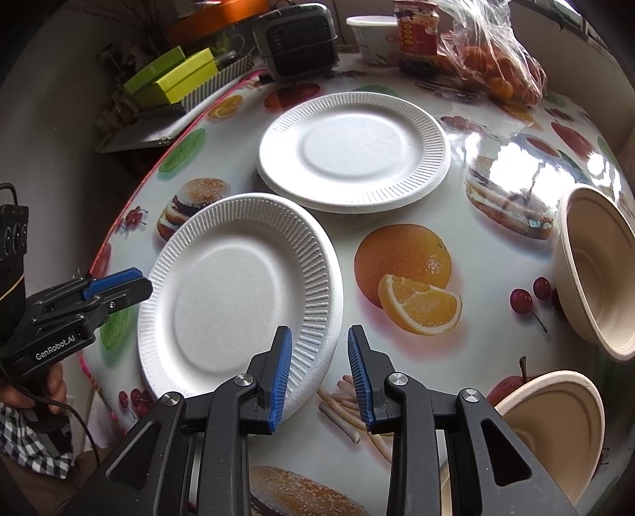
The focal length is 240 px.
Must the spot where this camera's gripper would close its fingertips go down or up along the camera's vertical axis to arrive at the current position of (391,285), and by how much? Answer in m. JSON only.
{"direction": "up", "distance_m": 0.026}

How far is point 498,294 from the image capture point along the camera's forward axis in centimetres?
13.0

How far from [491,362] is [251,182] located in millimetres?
246

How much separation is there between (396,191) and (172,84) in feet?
1.729

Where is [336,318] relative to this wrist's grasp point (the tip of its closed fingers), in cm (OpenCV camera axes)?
(0.9, -1.1, -0.2)

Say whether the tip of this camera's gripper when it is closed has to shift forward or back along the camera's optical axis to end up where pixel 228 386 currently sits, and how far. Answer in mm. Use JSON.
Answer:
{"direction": "back", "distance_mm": 60}

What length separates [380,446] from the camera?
0.111 m

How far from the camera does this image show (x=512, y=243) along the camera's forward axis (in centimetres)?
14.0

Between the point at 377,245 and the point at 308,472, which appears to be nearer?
the point at 308,472

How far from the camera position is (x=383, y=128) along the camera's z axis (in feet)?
0.676

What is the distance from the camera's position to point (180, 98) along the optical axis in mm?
376

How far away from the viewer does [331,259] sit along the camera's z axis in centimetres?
13.9

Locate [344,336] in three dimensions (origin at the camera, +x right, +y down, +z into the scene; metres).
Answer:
(0.017, 0.041, 0.144)

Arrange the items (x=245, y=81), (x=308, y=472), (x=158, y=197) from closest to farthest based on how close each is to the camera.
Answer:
1. (x=308, y=472)
2. (x=158, y=197)
3. (x=245, y=81)

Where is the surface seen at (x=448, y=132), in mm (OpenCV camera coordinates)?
(136, -141, 197)

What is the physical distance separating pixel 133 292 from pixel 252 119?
0.855 feet

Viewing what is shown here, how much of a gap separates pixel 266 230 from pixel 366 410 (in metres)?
0.134

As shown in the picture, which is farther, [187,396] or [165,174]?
[165,174]

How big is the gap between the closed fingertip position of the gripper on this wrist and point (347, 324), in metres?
0.024

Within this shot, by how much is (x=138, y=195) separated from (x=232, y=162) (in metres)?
0.175

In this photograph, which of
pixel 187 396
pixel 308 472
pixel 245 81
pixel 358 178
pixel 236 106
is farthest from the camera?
pixel 245 81

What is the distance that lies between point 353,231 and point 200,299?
124 millimetres

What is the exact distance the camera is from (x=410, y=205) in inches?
6.73

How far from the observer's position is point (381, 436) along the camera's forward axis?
11.3 centimetres

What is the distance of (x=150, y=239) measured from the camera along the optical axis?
8.93 inches

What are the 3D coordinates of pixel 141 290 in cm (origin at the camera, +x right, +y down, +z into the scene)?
(-13.5, 1.6, 15.3)

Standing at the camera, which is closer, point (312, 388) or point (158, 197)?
point (312, 388)
